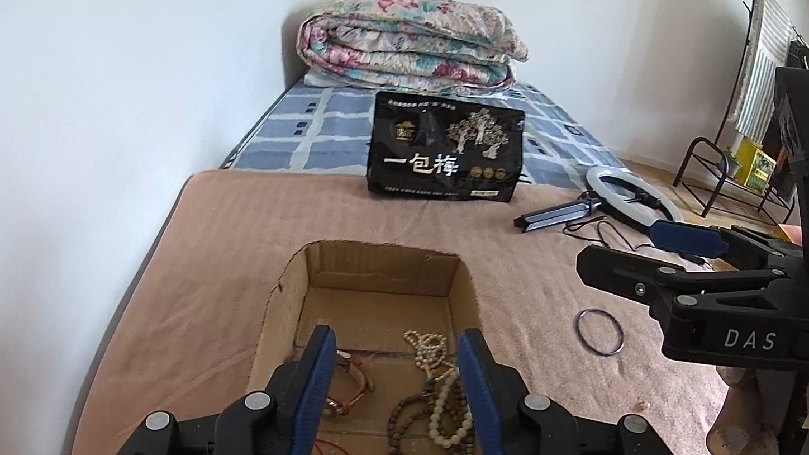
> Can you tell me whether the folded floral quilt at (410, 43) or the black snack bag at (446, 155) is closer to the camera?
black snack bag
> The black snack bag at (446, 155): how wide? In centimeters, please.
14.9
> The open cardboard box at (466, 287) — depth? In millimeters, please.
321
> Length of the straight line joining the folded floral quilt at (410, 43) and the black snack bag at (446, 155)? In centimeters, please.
67.1
